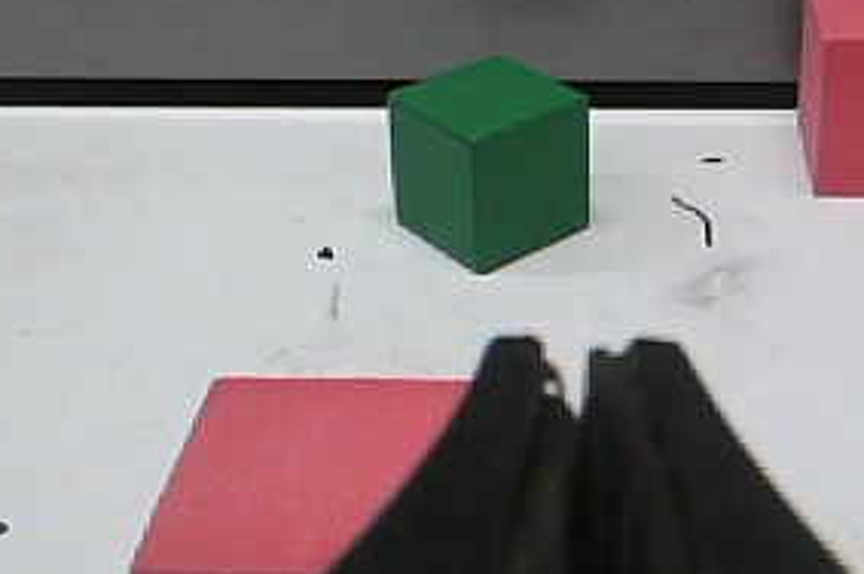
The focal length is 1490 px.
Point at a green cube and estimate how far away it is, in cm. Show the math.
Position in the image: (486, 141)
Edges: (488, 59), (488, 270)
Size in pixels = 270 - 59 = 211 px
Physical size ≈ 7.1 cm
Distance from the camera = focal length × physical size / size in pixels = 1490 × 7.1 / 211 = 50.1 cm
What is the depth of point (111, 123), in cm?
57.4
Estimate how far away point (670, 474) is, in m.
0.096
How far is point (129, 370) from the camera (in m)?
0.433
